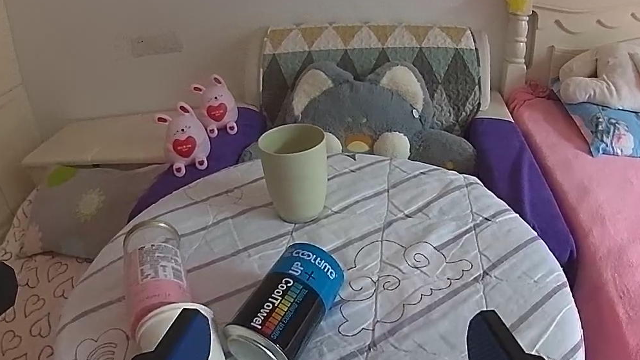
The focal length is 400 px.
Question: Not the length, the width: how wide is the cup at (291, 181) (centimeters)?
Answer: Maybe 7.2 centimeters.

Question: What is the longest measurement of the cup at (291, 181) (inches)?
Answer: It's about 4.7 inches long.

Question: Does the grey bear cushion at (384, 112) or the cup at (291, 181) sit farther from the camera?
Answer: The grey bear cushion is further away.

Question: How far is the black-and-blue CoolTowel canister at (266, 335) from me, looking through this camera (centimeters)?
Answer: Roughly 28.4 centimeters from the viewpoint.

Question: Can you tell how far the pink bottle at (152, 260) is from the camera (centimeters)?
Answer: Depth: 34.3 centimeters.

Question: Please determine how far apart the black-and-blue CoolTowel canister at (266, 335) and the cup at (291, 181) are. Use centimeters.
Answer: Straight line: 20.5 centimeters.

